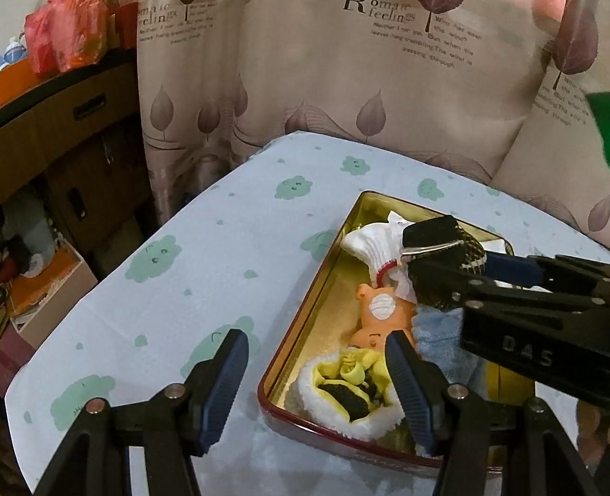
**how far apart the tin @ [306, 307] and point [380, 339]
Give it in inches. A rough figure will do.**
About 2 inches, straight-line.

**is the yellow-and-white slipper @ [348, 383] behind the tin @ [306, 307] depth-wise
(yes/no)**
no

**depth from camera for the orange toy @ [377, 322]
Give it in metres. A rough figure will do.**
It's about 0.18 metres away.

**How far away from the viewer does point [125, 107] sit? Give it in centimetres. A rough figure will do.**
Its depth is about 55 centimetres.

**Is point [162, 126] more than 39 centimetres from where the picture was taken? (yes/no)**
yes

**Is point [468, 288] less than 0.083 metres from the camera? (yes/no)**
no

